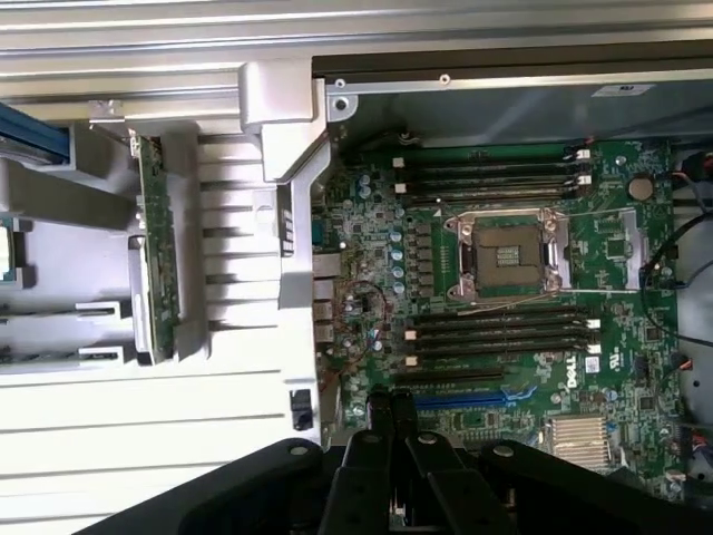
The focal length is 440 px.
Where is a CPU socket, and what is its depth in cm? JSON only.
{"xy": [510, 250], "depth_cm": 35.9}
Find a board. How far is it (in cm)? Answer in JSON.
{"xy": [362, 220], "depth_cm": 35.9}
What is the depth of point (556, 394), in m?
0.363
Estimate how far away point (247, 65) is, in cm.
20.9
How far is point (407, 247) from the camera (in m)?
0.359
